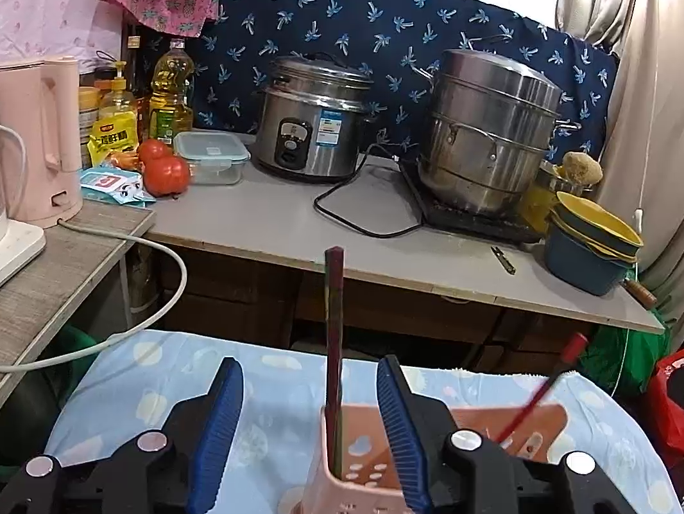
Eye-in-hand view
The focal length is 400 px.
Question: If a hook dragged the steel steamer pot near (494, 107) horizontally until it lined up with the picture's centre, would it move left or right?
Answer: Left

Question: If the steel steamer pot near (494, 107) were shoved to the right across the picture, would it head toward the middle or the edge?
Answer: The edge

